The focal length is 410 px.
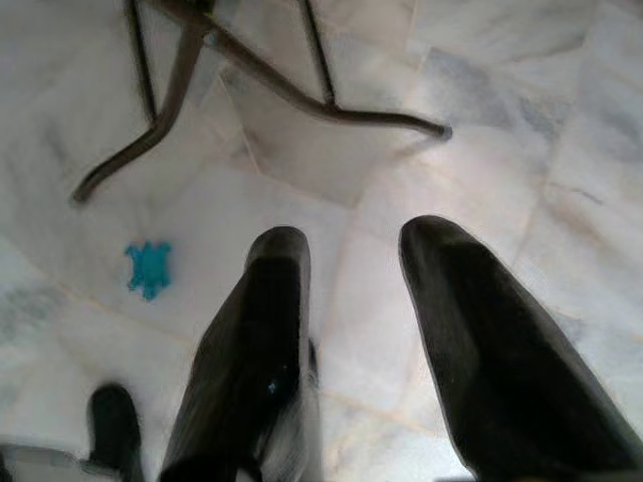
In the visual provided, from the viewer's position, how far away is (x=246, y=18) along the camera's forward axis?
2.462 ft

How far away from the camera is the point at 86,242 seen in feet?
2.177

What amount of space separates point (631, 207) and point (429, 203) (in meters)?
0.348

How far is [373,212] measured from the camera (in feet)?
2.207

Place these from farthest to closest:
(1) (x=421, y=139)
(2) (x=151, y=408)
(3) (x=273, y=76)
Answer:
(1) (x=421, y=139), (2) (x=151, y=408), (3) (x=273, y=76)

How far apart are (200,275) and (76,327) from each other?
21.1cm

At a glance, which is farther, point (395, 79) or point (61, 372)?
point (395, 79)

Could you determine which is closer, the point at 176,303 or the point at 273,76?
the point at 273,76

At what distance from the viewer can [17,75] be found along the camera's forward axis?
0.813 metres

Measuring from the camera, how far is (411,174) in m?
0.685

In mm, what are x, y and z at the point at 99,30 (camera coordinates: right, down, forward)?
(-452, -429, 826)

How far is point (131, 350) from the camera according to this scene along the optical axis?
63.3cm

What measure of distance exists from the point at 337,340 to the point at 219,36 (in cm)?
45.3

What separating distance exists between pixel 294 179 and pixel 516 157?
0.387m

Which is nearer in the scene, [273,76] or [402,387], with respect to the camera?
[273,76]

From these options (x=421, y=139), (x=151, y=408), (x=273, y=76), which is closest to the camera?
(x=273, y=76)

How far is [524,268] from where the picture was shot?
0.664 meters

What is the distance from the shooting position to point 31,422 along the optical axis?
0.620 meters

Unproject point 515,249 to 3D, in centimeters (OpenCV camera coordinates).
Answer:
(32.6, 1.8, 66.9)

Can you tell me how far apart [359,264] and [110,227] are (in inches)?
16.37

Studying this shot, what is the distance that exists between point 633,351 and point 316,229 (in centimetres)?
54.6

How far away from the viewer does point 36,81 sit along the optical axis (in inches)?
31.68

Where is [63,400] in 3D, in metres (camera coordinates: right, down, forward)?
(-0.396, 0.250, 0.624)
